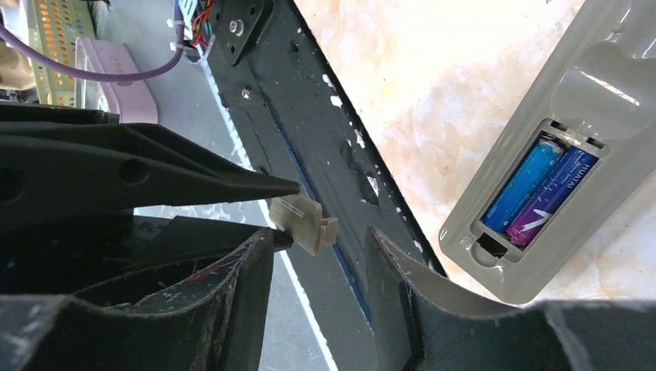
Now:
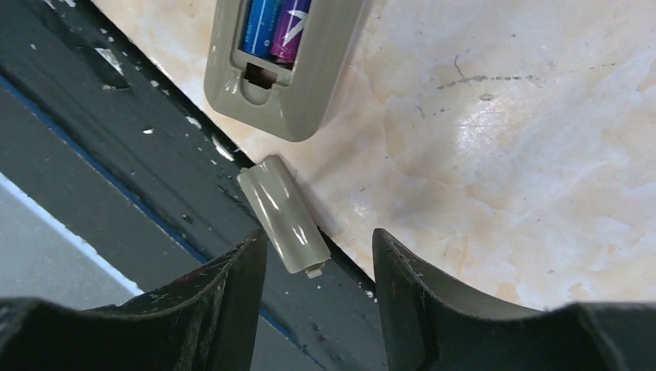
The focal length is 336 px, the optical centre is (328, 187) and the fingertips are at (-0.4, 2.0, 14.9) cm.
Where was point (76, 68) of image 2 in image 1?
[349, 183]
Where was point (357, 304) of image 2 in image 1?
out of view
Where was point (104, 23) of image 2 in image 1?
[378, 162]
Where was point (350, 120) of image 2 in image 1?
[565, 297]
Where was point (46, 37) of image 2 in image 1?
[338, 160]
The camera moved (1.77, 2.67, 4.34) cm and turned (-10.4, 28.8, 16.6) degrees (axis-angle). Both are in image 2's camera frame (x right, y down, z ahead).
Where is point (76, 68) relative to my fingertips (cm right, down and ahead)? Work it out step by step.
Same point in image 1: (349, 183)
Lens distortion: small
Without the rotation = (349, 183) rotated by (10.4, -28.8, -16.6) degrees = (158, 137)
Parallax in x = 158 - 76 = 82 px
Pixels from centre = 158 - 328 = -170 px
Depth = (focal length * move right - pixels from centre * move ahead) / parallax = (336 * 1.77 - (-170) * 4.34) / 82 = (594.72 - (-737.8)) / 82 = 1332.52 / 82 = 16.3 cm
Right of the camera ≈ -12.4 cm
Down from the camera ≈ -5.9 cm
Offset = (right, down, depth) - fingertips = (-12.4, -5.9, 16.3) - (-0.4, 2.0, 14.9) = (-12.0, -7.9, 1.4) cm
If I closed now, would that point be between the fingertips? no
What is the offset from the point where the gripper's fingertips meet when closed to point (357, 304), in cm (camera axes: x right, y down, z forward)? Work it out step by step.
Same point in image 1: out of view, so can't triangulate
Depth ≈ 18.1 cm
Right of the camera = (x - centre x) * depth / focal length = (357 - 328) * 18.1 / 336 = 1.6 cm
Down from the camera = (y - centre y) * depth / focal length = (304 - 187) * 18.1 / 336 = 6.3 cm
Offset = (right, down, depth) - fingertips = (1.6, 6.3, 18.1) - (-0.4, 2.0, 14.9) = (2.0, 4.3, 3.2) cm
If I closed now, would that point be between the fingertips? no
